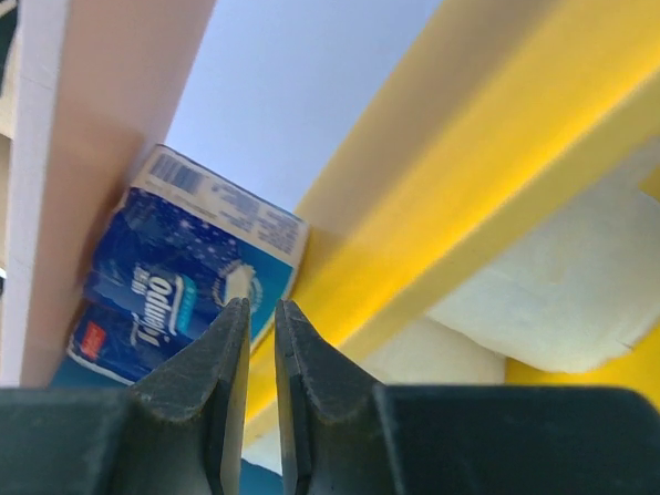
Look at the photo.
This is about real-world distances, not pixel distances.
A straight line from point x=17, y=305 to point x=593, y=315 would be 25.8 cm long.
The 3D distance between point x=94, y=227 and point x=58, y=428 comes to 23.7 cm.
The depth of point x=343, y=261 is 22.7 cm.
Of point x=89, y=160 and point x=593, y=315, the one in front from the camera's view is point x=89, y=160.
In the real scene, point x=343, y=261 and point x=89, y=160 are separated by 12.0 cm, point to point.
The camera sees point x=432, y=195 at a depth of 17.4 cm.
